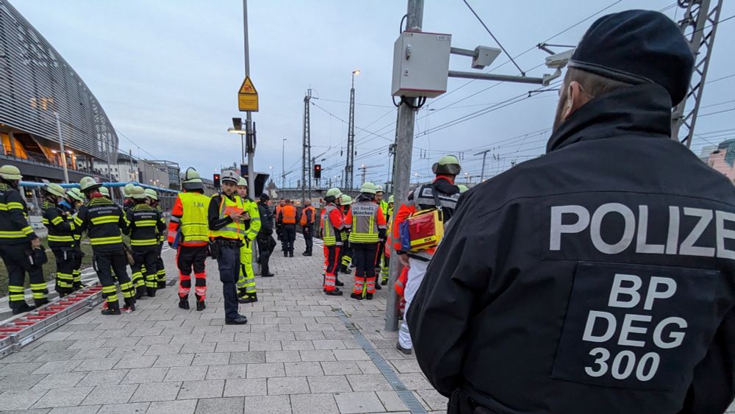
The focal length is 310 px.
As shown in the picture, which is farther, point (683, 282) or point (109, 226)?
point (109, 226)

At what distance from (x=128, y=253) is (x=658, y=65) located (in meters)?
7.42

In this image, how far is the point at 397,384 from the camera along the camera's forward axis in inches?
123

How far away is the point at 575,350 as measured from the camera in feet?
2.99

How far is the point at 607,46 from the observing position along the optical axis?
1.00 meters

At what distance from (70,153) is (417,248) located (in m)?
54.1

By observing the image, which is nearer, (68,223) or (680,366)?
(680,366)

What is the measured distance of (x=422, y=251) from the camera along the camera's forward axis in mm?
3389

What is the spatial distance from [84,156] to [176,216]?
56111mm

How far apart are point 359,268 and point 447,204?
10.6 feet

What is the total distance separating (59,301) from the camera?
507 cm

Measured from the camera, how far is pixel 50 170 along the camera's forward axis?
3481cm

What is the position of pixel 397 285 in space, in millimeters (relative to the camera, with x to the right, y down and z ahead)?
(402, 1063, 4180)

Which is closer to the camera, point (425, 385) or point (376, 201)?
point (425, 385)

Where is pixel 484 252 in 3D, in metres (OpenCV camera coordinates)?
(0.37, 0.14, 0.96)

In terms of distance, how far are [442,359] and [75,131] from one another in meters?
56.5

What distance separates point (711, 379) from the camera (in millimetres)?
1053

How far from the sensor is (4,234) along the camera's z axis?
4535 mm

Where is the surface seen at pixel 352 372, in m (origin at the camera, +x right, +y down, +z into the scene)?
(-0.16, 1.78, 3.33)

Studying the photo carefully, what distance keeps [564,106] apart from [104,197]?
6341 mm

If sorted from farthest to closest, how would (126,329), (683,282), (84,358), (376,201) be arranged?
(376,201) > (126,329) > (84,358) > (683,282)

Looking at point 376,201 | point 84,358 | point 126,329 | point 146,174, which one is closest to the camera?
point 84,358

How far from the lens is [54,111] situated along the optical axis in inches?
1409
